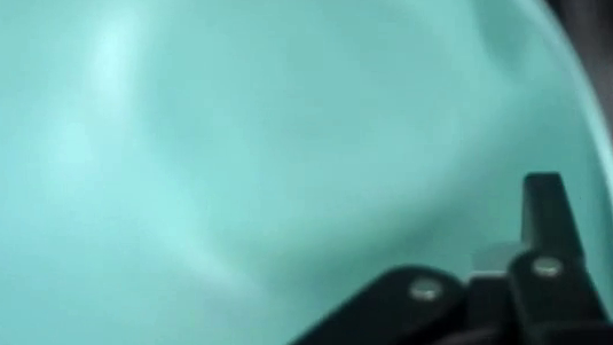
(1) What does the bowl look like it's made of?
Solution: Probably smooth plastic
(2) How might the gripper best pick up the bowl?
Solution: Pinch it by the rim
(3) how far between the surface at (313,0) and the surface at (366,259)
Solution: Approx. 70 millimetres.
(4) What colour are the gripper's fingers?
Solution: Black
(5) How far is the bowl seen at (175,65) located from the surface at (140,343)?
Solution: Approx. 70 millimetres.
